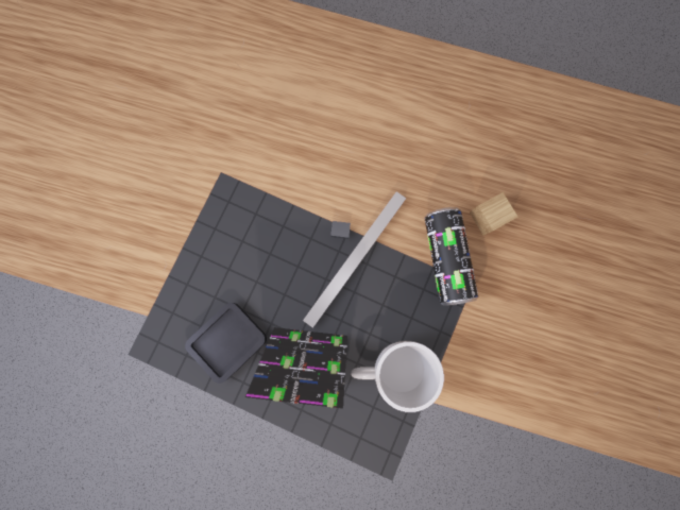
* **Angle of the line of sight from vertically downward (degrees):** 7
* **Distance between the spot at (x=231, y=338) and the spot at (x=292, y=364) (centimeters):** 13
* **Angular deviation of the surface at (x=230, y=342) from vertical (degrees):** 90
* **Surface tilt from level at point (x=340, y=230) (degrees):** 1
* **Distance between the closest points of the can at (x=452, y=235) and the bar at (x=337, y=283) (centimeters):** 4
